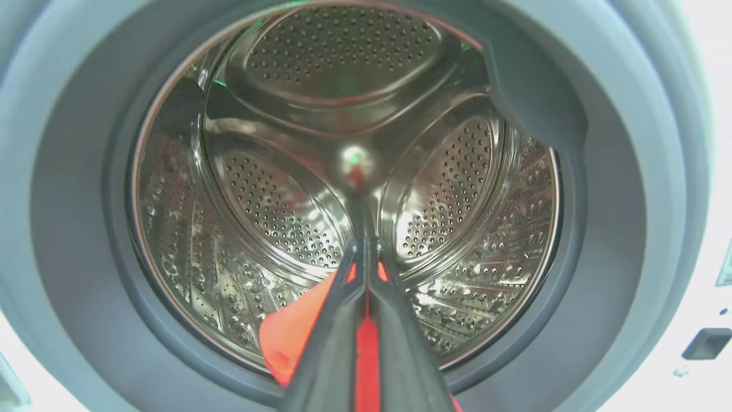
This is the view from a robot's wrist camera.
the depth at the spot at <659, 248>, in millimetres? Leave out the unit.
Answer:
106
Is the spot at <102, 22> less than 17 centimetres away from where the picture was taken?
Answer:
Yes.
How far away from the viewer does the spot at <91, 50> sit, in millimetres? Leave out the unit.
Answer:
96
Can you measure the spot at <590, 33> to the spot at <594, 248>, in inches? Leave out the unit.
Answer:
4.2
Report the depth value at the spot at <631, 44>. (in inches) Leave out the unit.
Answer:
3.1
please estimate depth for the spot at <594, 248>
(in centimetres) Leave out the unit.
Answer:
13.7
